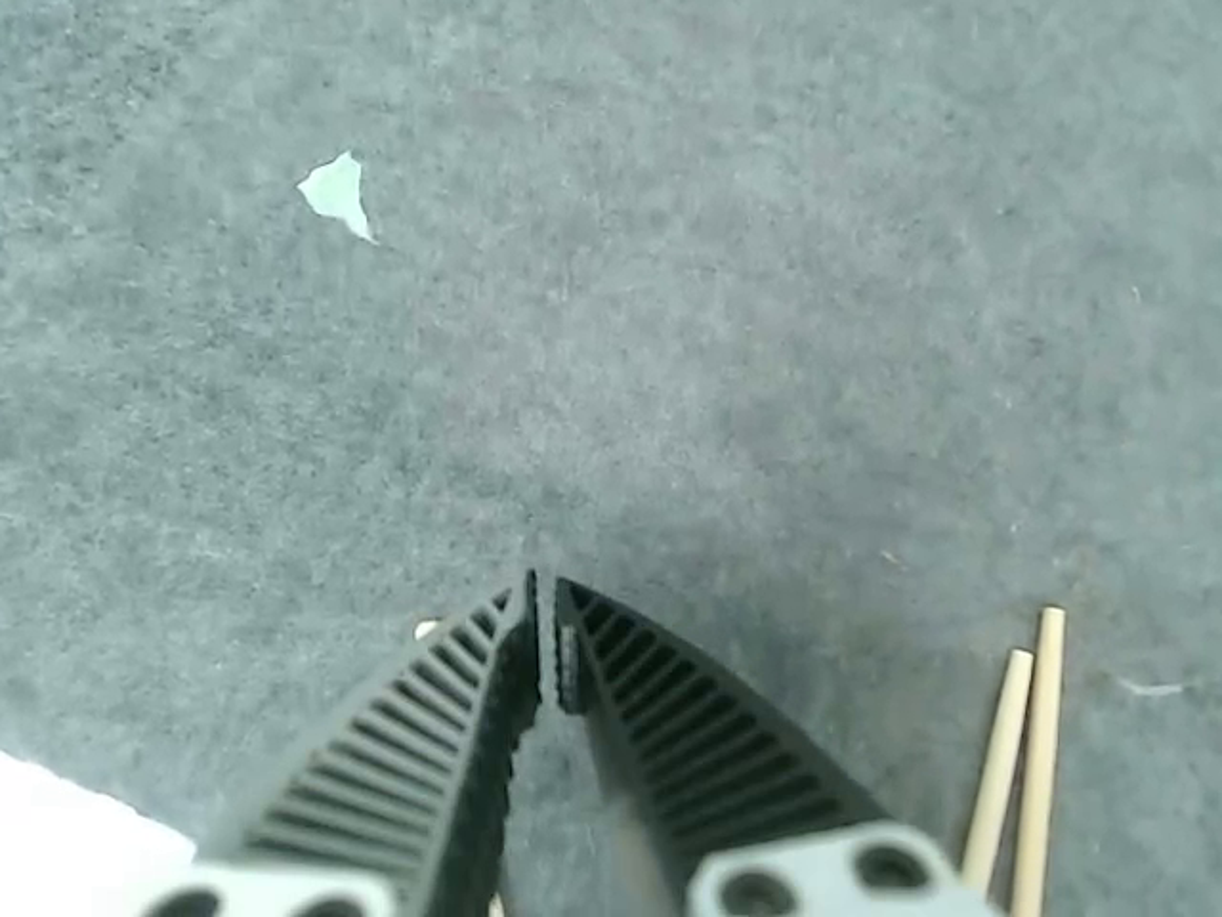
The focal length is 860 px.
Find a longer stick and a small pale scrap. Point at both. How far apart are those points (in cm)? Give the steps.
Longer stick: pixel (1051, 658), depth ≈ 19.8 cm
Small pale scrap: pixel (329, 190), depth ≈ 19.7 cm
Gap across the image ≈ 19.6 cm
Depth gap = 19.8 - 19.7 = 0.1 cm
Straight-line distance = √(gap across the image² + depth gap²) = √(19.6² + 0.1²) = 19.6 cm
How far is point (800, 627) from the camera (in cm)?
19.2
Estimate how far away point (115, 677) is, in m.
0.164
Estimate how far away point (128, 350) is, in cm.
18.0
